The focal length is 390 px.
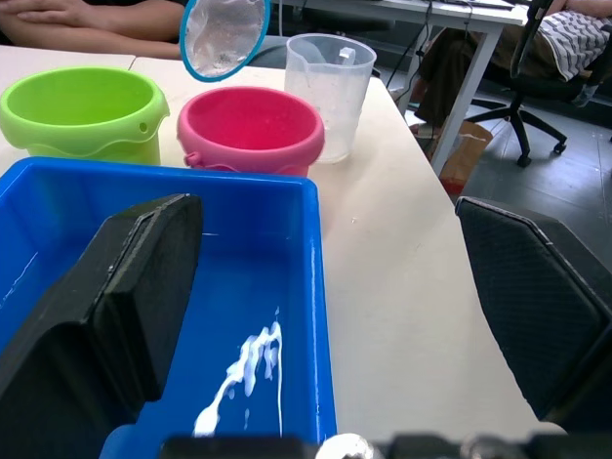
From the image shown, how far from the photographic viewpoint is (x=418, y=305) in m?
0.30

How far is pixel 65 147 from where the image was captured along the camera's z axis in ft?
0.89

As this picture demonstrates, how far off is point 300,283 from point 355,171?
0.25 meters

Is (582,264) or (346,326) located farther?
(346,326)

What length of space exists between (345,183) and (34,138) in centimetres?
28.2

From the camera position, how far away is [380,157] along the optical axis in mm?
475

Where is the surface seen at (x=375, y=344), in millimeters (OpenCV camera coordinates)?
(48, 79, 266)

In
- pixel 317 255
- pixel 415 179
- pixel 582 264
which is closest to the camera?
pixel 582 264

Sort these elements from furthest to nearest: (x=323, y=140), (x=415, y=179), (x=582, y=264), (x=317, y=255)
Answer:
1. (x=415, y=179)
2. (x=323, y=140)
3. (x=317, y=255)
4. (x=582, y=264)

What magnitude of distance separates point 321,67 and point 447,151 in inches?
42.33

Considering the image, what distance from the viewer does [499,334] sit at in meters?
0.08

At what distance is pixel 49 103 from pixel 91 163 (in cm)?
11.5

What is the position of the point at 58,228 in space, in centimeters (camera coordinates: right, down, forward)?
(-17.9, -0.1, 27.6)

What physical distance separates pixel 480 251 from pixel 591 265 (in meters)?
0.03

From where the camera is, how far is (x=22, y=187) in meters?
0.24

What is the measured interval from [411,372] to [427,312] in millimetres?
57

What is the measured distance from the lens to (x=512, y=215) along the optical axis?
0.07m

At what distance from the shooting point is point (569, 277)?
6.2cm

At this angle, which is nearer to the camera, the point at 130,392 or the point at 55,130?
the point at 130,392

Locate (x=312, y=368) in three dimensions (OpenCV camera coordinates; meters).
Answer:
(0.003, 0.062, 0.171)

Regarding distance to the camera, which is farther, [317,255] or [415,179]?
[415,179]

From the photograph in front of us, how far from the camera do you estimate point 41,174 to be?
0.25 meters

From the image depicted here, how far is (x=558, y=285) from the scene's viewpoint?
0.209 feet
